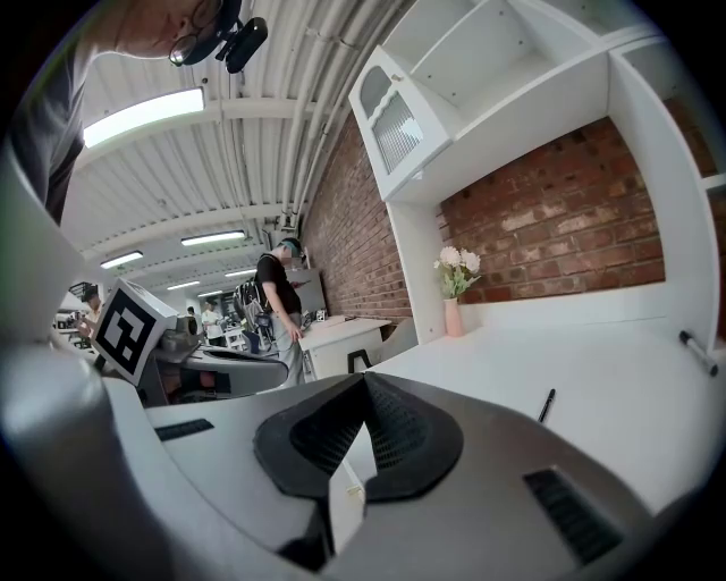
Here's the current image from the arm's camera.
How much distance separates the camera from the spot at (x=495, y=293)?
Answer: 0.56 meters
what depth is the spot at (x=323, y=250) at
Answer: 2.33 meters
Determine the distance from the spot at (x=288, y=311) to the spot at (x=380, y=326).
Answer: 0.79 meters
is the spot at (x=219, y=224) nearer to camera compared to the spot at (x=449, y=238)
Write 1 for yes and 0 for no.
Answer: 0
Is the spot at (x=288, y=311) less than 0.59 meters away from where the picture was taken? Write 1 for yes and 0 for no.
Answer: 0
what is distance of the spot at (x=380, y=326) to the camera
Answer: 1.13 meters
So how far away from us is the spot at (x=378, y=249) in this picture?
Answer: 1.20 meters
